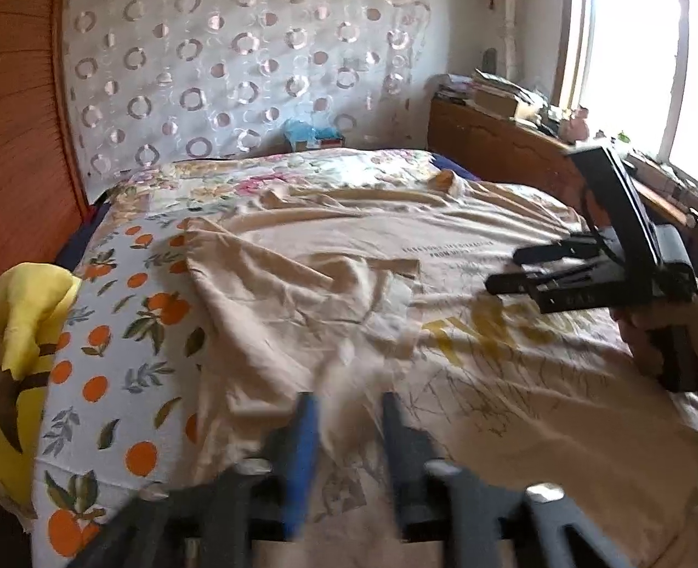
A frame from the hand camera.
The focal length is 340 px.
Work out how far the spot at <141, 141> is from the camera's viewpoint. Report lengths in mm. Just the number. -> 1480
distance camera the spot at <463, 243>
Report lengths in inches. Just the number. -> 12.1
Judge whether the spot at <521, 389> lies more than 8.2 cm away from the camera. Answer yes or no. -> Yes
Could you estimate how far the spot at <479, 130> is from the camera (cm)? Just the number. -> 163.2
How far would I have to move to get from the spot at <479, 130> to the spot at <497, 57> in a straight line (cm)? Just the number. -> 59.4
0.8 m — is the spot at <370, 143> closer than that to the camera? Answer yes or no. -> No
